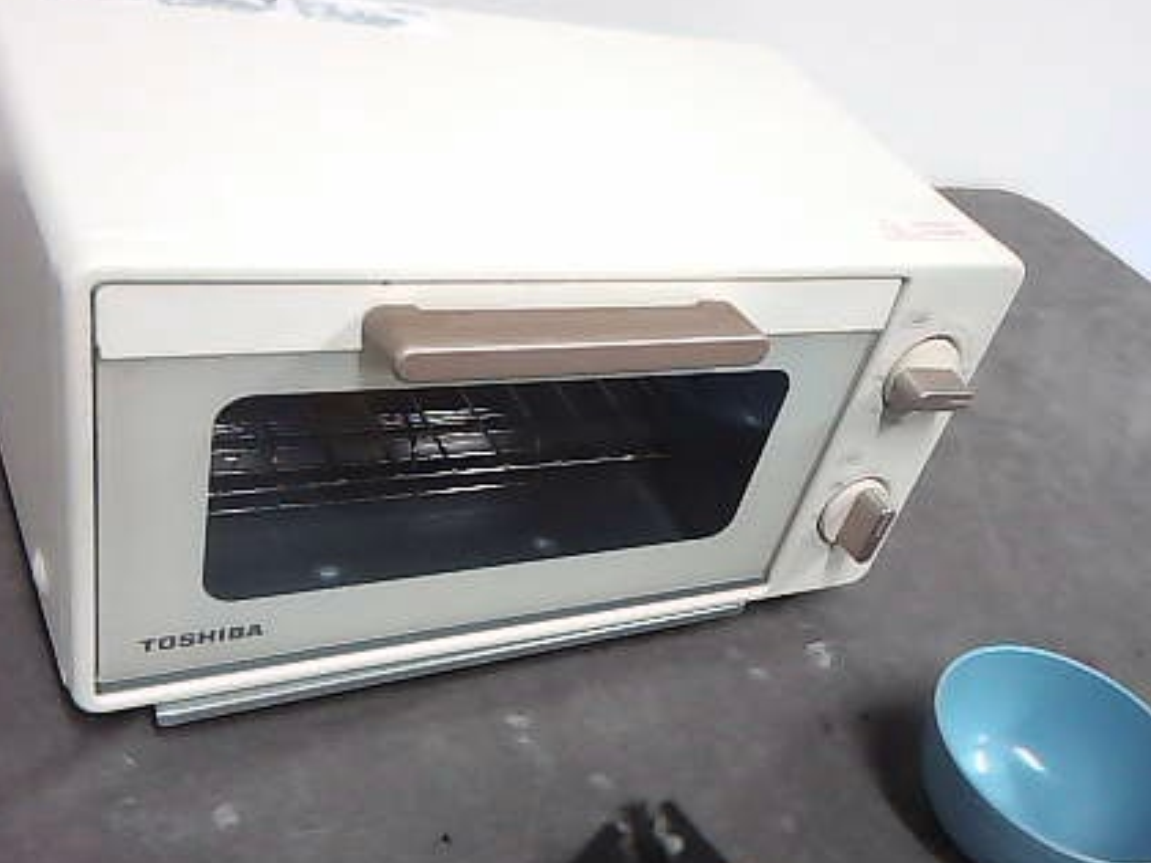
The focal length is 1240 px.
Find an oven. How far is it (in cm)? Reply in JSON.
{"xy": [461, 319], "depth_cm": 38.0}
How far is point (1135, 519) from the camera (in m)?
0.794
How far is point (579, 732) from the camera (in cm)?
53.2
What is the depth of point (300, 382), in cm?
38.1
